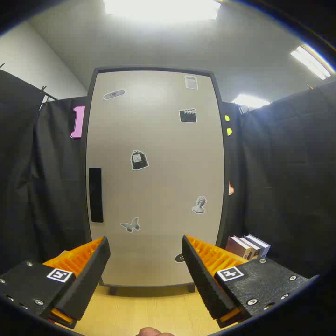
Tell me how far into the scene the tall pale cabinet seen at (x=154, y=177) sits, measured from the camera. A rough figure will do.
The tall pale cabinet seen at (x=154, y=177) lies at roughly 31 centimetres from the camera.
Please tell me the depth of the dark vertical handle seen at (x=95, y=194) as seen from the camera. A rough figure will do.
The depth at the dark vertical handle seen at (x=95, y=194) is 28 centimetres.
Compare the point at (x=101, y=170) with the point at (x=26, y=149): which one is closer to the camera?
In the comparison between the point at (x=101, y=170) and the point at (x=26, y=149), the closer to the camera is the point at (x=101, y=170).
Could you estimate how far the point at (x=191, y=187) is from the camera? A rough figure will do.
Along the camera's viewing axis, the point at (x=191, y=187) is 32 centimetres out.
What distance separates the point at (x=117, y=236) from the camera? A rough figure will do.
Along the camera's viewing axis, the point at (x=117, y=236) is 29 centimetres out.
